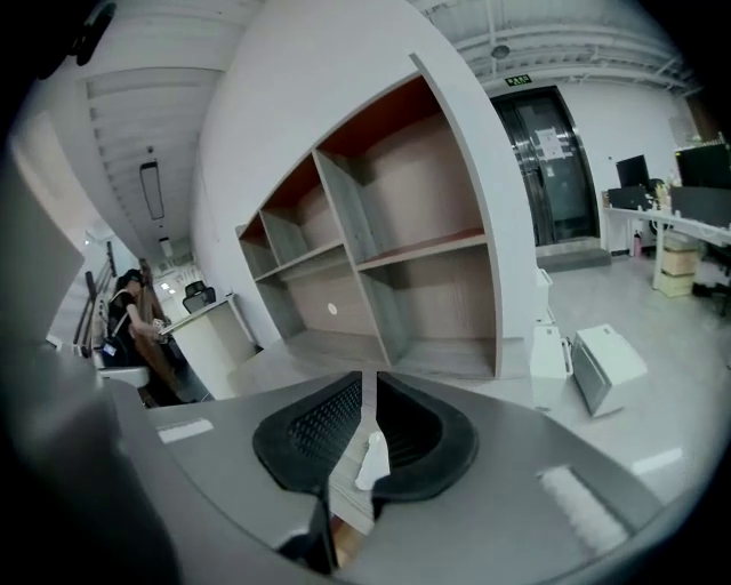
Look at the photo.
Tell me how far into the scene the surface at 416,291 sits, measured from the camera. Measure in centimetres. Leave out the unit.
43.5

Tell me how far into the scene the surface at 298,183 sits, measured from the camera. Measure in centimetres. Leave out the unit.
41.7

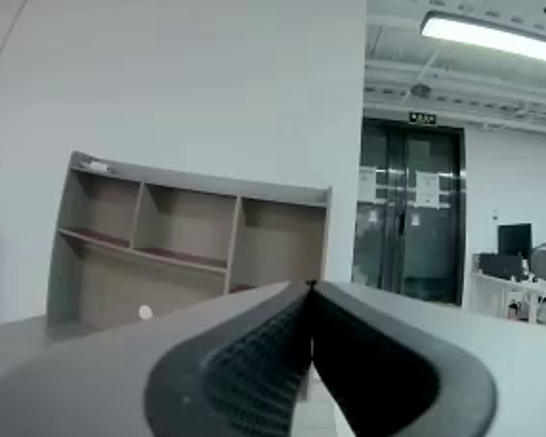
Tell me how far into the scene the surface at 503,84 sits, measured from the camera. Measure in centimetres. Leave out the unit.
218.6

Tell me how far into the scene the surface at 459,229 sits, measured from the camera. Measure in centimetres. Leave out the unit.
325.8

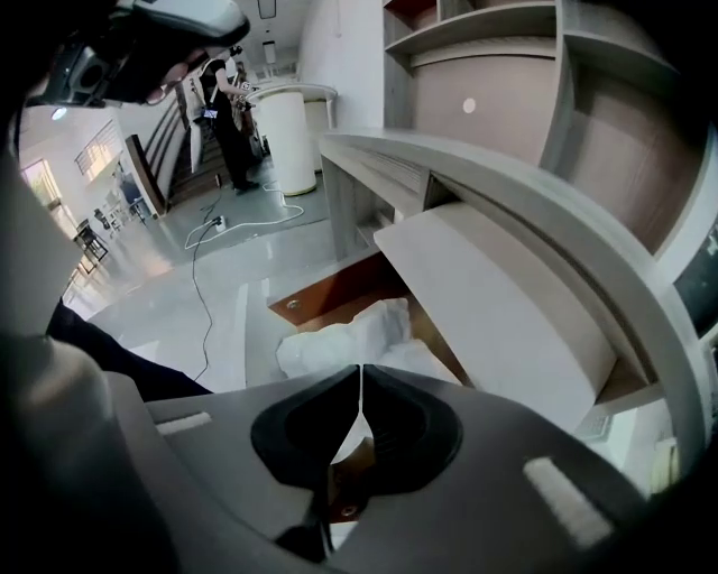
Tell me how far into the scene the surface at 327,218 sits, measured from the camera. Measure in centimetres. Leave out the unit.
90.0

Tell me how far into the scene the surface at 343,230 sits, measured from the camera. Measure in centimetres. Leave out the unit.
85.3

